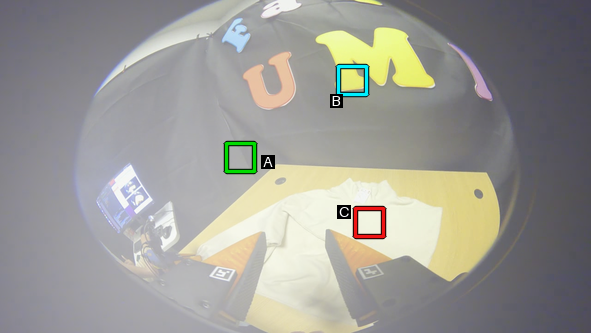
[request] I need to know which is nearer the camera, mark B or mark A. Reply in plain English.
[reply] Measured from the camera, the closer of mark B and mark A is mark B.
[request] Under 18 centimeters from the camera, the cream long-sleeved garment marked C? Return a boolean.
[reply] false
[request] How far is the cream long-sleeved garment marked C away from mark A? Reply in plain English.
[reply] In the real scene, the cream long-sleeved garment marked C and mark A are separated by 88.3 centimeters, point to point.
